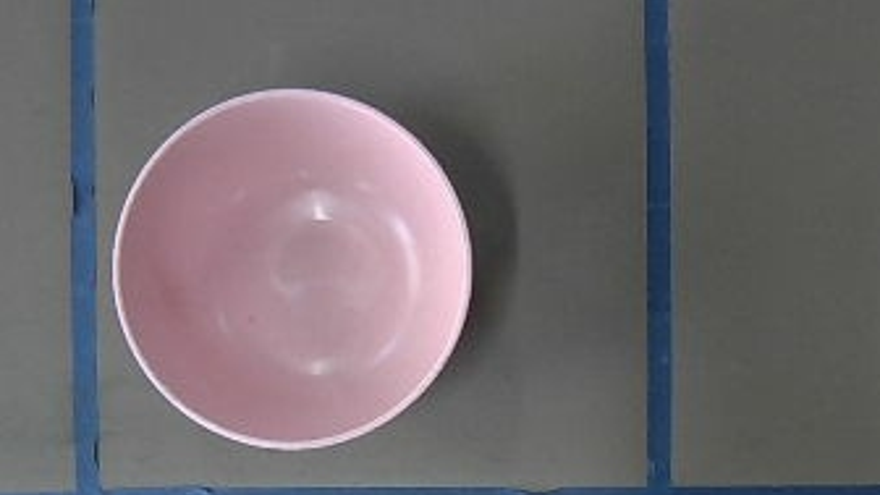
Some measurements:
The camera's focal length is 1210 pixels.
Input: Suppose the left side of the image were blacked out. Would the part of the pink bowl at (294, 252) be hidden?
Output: yes
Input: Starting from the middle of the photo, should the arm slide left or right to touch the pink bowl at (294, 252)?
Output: left
